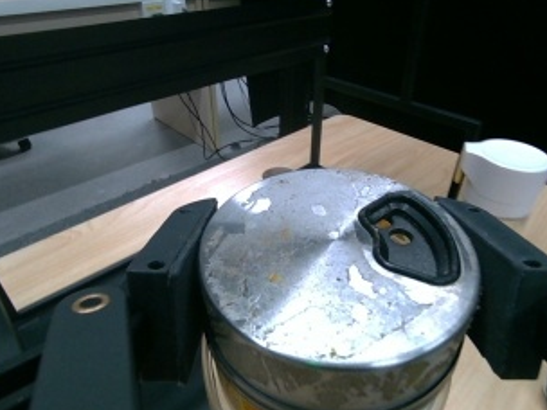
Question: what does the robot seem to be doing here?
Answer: gripping a metal-lidded container

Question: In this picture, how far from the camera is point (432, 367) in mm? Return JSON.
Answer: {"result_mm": 63}

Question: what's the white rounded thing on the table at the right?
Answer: a white cup or jug

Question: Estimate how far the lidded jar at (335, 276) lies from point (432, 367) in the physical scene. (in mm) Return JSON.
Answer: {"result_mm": 22}

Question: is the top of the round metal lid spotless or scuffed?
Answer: scuffed

